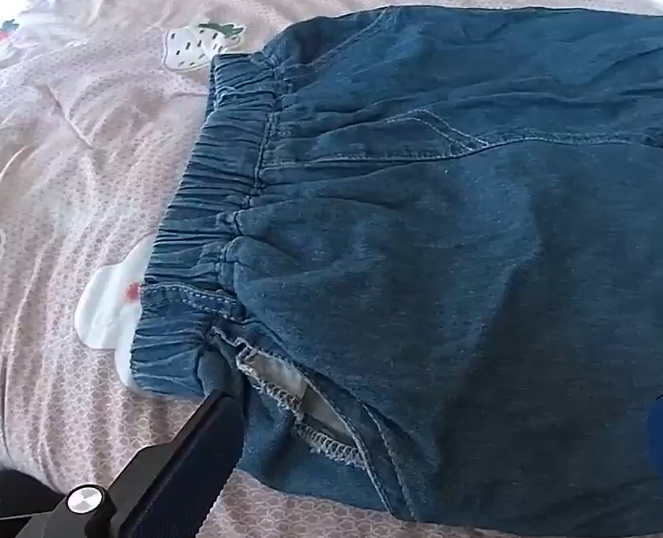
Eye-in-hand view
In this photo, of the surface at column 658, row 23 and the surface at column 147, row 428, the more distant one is the surface at column 658, row 23.
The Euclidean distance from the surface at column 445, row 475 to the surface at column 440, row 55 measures 9.4 inches.
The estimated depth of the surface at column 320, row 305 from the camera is 6.5 inches.
